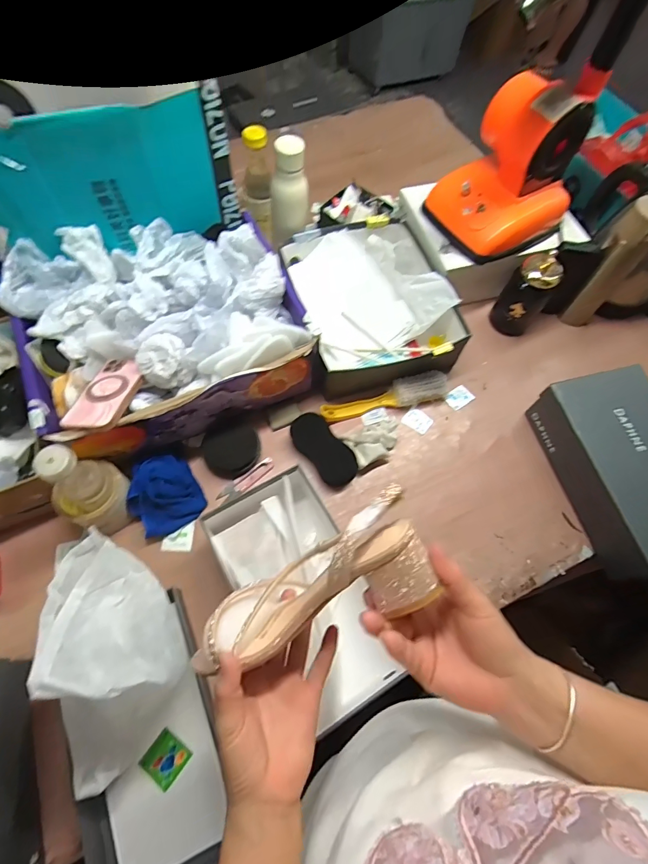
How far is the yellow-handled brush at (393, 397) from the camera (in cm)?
72.2
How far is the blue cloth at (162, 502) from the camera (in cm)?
63.0
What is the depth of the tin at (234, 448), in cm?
67.0
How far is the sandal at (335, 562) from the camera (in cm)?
35.0
